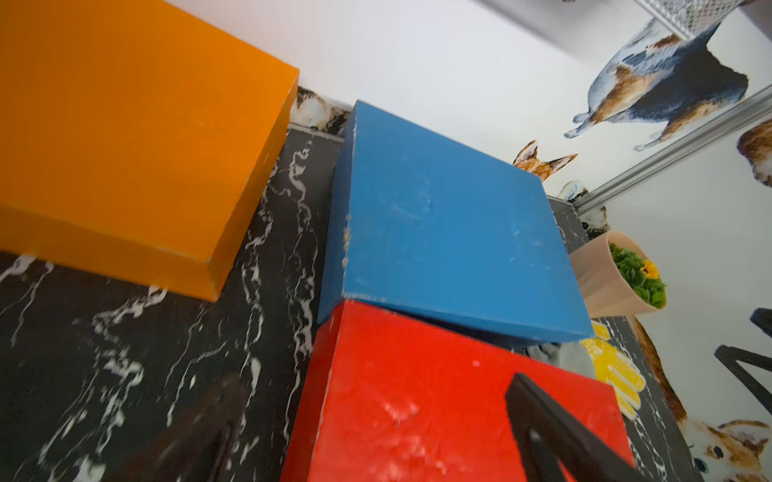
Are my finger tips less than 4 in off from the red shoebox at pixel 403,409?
no

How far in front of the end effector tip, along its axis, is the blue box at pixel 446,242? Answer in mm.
201 mm

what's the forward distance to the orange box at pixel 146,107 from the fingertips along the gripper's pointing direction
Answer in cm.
18.5 cm

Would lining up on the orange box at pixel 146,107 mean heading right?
no

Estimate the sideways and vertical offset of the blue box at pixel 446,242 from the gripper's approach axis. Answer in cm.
right by 7.6 cm / down by 5.3 cm

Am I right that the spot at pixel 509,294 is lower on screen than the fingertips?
no

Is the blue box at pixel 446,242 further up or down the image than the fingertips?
up

